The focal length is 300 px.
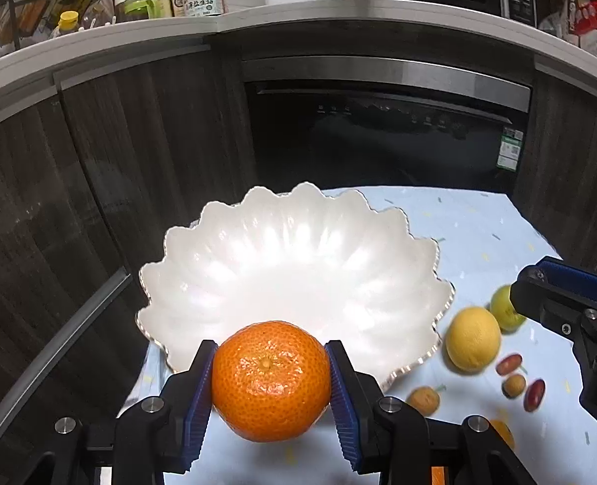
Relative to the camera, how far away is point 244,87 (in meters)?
0.606

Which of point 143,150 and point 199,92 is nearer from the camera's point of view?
point 143,150

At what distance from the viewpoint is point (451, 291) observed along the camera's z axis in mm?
226

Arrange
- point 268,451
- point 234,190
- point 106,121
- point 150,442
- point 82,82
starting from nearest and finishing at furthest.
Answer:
point 150,442 < point 268,451 < point 82,82 < point 106,121 < point 234,190

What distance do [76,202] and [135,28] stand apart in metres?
0.284

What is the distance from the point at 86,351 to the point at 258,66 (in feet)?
2.084

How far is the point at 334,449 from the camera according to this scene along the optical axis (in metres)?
0.191

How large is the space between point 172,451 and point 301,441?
0.178 meters

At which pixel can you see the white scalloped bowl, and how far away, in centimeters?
[293,274], 34.3 centimeters

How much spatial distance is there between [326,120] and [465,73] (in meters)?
0.298

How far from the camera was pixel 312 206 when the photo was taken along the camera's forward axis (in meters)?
0.376

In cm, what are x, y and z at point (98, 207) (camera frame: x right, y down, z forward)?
(-29.9, -5.9, 38.5)

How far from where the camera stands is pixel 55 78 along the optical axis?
0.850 feet

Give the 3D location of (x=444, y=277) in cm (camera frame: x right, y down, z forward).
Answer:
(17.5, 3.8, 33.2)

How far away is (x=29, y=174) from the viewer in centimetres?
26.4

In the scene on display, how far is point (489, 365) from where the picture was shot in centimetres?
21.8

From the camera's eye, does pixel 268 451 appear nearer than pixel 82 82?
Yes

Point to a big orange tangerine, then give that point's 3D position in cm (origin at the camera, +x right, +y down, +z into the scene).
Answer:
(273,378), at (-0.7, 4.2, 8.7)

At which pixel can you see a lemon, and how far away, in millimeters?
[472,339], 216 millimeters

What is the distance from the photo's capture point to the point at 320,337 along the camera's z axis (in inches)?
10.72
